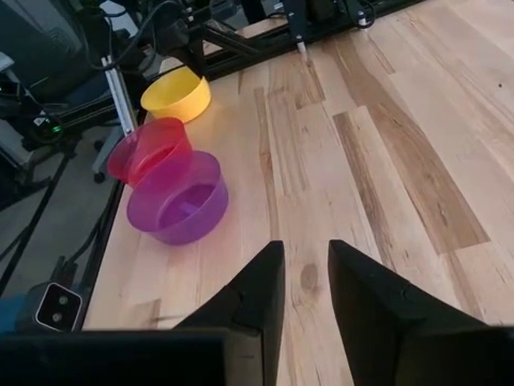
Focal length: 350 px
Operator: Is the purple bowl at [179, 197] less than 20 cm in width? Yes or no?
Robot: Yes.
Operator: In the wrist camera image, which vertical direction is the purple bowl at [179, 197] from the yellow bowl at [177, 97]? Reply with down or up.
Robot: Down.
